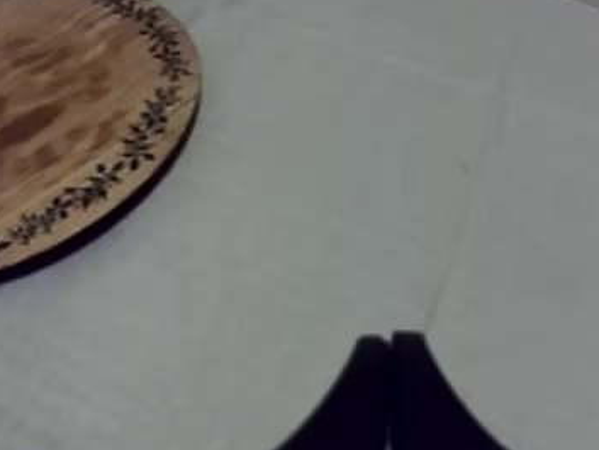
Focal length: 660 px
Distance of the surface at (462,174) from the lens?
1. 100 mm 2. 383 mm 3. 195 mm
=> 2
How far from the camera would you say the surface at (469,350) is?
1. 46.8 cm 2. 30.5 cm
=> 2
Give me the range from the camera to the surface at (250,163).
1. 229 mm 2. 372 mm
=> 2
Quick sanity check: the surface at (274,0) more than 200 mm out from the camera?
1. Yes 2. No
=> 1
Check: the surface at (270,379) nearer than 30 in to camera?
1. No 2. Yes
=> 2
